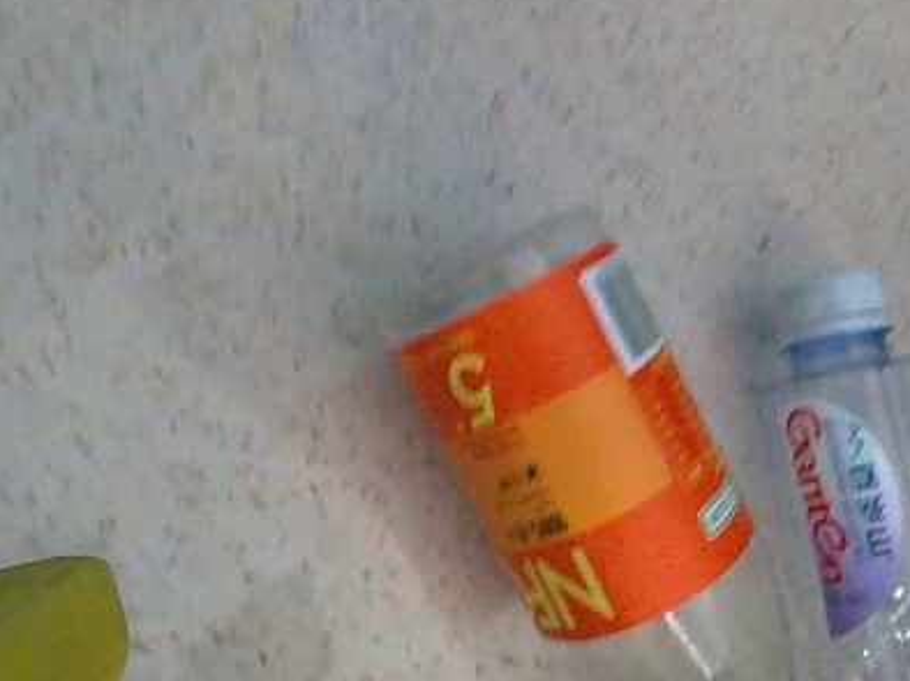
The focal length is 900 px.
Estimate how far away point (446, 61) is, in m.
0.265
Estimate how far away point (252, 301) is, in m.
0.219
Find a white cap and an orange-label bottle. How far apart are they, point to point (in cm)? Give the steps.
White cap: pixel (839, 303), depth ≈ 25.7 cm
Orange-label bottle: pixel (562, 412), depth ≈ 18.3 cm
Difference across the image ≈ 8.3 cm
Depth difference = 25.7 - 18.3 = 7.4 cm
Total distance = sqrt(difference across the image^2 + depth difference^2) = sqrt(8.3^2 + 7.4^2) = 11.1 cm
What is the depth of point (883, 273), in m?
0.329
